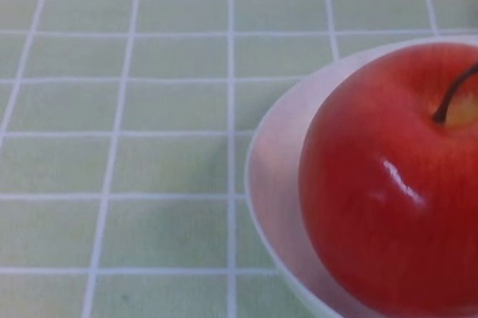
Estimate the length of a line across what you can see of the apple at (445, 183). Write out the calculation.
Actual span ≈ 7.9 cm
Edge pixels: (418, 45), (472, 315)
Apparent span = √((472 − 418)² + (315 − 45)²) = 275 px
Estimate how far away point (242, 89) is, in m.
0.380
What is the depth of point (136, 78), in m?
0.391
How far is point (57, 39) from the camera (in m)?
0.419
